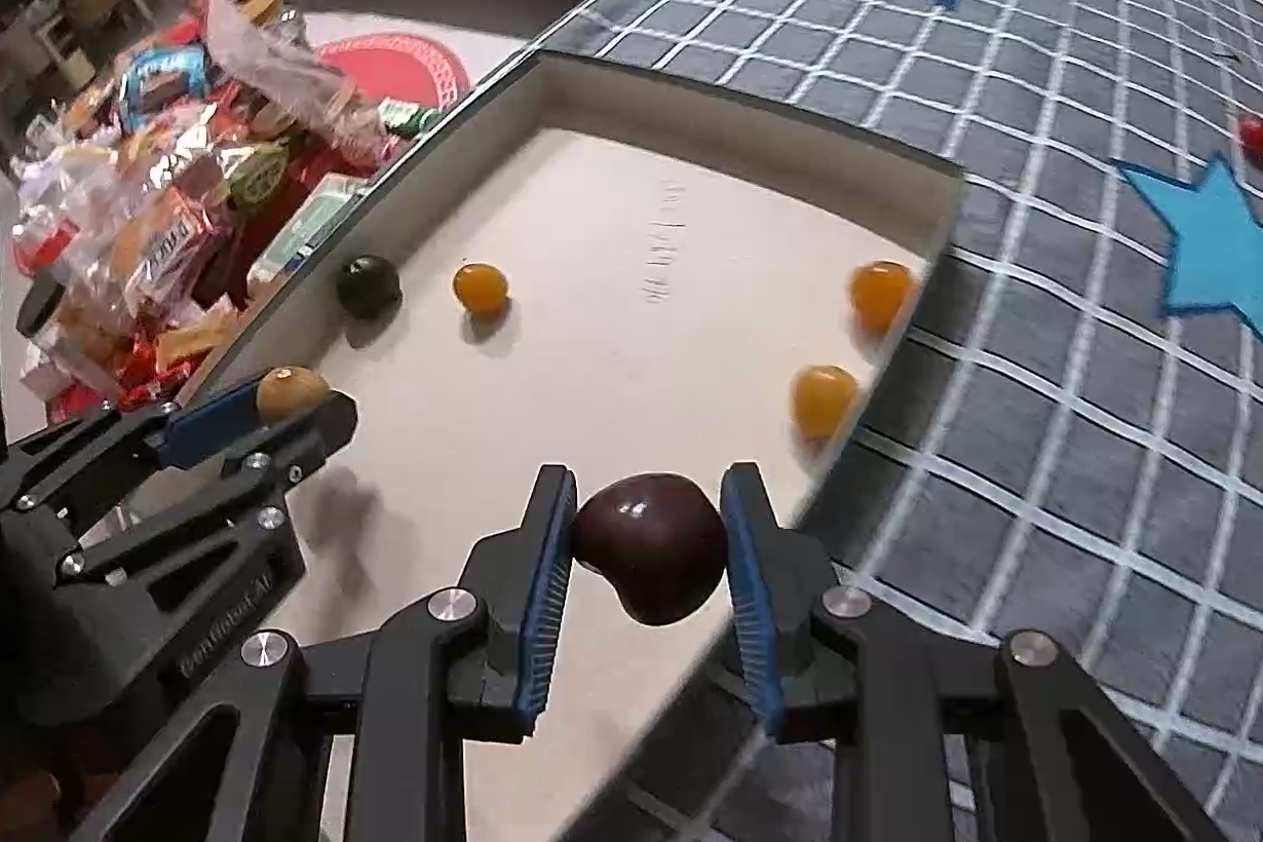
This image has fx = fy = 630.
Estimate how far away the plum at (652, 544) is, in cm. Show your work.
Actual size ≈ 2.3 cm
Edge pixels: (610, 584), (705, 495)
Size in the image = √((705 - 610)² + (584 - 495)²) = 130 px
Depth = focal length · actual size / size in the image = 630 · 2.3 / 130 = 11.1 cm
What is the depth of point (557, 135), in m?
0.294
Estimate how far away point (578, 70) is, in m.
0.280
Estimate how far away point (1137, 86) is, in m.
0.251
